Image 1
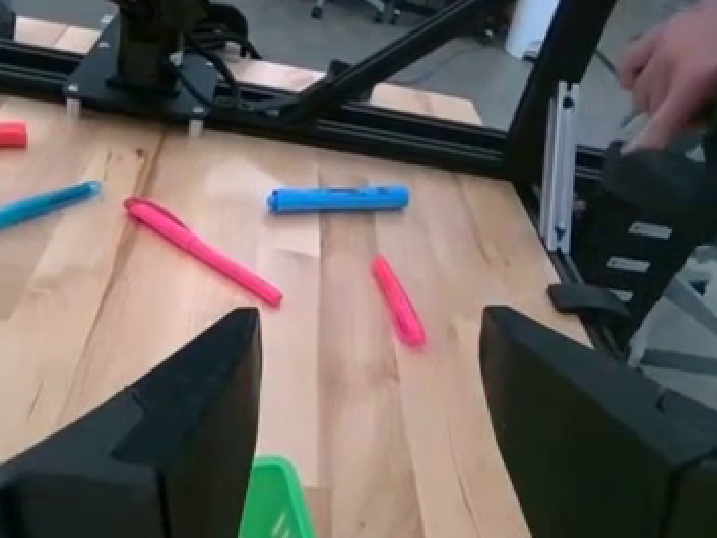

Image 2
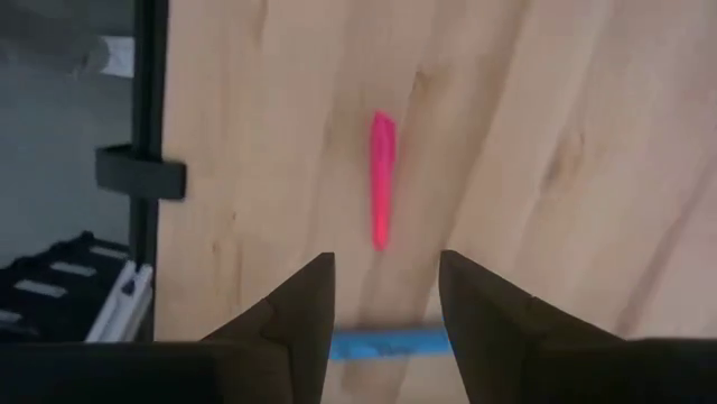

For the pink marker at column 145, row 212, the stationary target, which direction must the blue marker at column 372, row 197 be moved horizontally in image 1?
left

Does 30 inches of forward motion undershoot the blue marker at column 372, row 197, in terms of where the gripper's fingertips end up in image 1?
no

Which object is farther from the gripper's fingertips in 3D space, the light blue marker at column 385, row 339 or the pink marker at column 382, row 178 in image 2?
light blue marker

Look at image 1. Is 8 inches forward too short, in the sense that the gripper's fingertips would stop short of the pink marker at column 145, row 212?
yes

